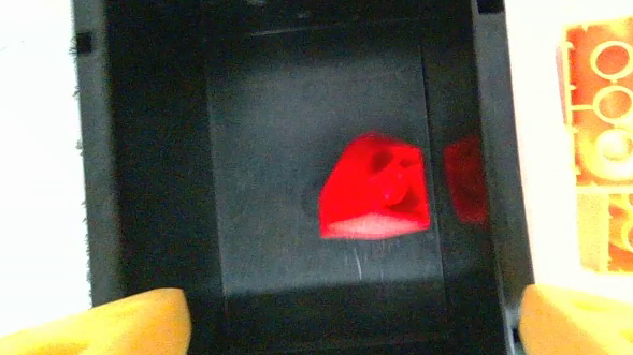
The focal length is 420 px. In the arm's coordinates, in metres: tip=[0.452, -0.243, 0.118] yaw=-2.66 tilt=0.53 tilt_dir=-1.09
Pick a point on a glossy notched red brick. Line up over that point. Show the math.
Glossy notched red brick: pixel (373, 195)
Where the gripper would land: (354, 246)
Offset right in the picture: about 0.008 m
Offset up in the picture: about 0.023 m
Picture right, in the arm's axes = (cos(yaw), sin(yaw)) = (cos(-2.66), sin(-2.66)) = (-0.886, -0.463)
Picture up, in the arm's axes = (-sin(yaw), cos(yaw)) = (0.463, -0.886)
Move = offset right * picture right + offset up * picture up = 0.008 * (-0.886, -0.463) + 0.023 * (0.463, -0.886) = (0.004, -0.024) m
Target = tip + move = (0.452, -0.243) + (0.004, -0.024) = (0.456, -0.267) m
Distance to move = sqrt(0.004^2 + (-0.024)^2) = 0.024 m
Lined up already (within 0.02 m)? 0.024 >= 0.02, so no
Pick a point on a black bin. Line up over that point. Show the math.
Black bin: pixel (252, 39)
Where the gripper would land: (354, 246)
Offset right in the picture: about -0.044 m
Offset up in the picture: about 0.094 m
Picture right, in the arm's axes = (cos(yaw), sin(yaw)) = (cos(-2.66), sin(-2.66)) = (-0.886, -0.463)
Picture up, in the arm's axes = (-sin(yaw), cos(yaw)) = (0.463, -0.886)
Move = offset right * picture right + offset up * picture up = -0.044 * (-0.886, -0.463) + 0.094 * (0.463, -0.886) = (0.083, -0.063) m
Target = tip + move = (0.452, -0.243) + (0.083, -0.063) = (0.535, -0.306) m
Distance to move = sqrt(0.083^2 + (-0.063)^2) = 0.104 m
Lined up already (within 0.02 m)? 0.104 >= 0.02, so no
